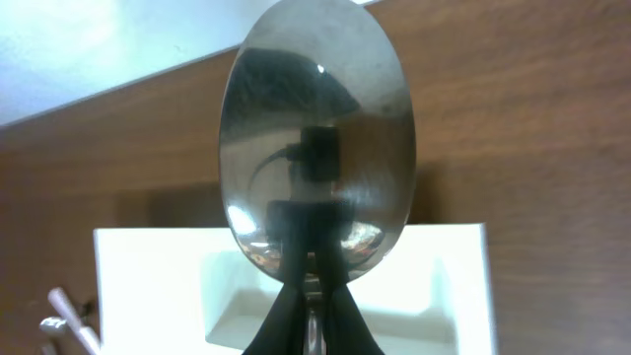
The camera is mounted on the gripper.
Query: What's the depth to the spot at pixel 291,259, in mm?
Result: The camera is 80 mm from the spot at pixel 291,259.
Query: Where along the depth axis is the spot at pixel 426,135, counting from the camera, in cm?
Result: The depth is 26.6 cm.
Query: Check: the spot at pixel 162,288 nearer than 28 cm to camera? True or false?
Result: False
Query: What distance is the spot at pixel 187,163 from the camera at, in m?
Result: 0.414 m or so.
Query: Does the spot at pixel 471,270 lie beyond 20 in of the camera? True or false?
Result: False
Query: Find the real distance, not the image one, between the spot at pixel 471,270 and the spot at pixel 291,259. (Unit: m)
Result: I'd say 0.169 m.
